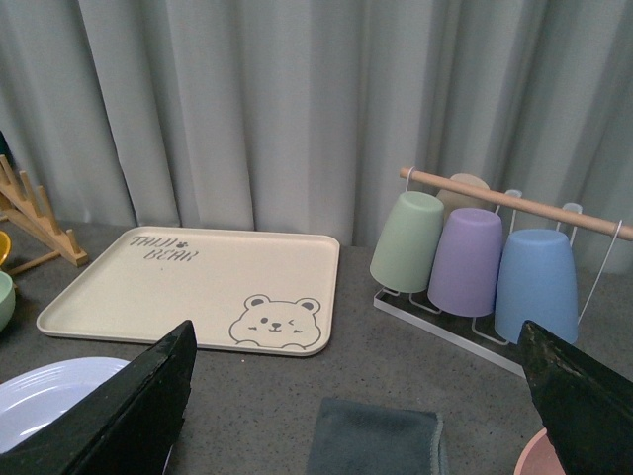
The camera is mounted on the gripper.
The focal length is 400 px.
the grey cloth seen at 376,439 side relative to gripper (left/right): right
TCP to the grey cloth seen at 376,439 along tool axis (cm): 14.5
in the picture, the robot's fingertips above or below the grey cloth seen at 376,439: above
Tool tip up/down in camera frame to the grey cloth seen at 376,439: down
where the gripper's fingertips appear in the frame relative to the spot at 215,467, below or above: above
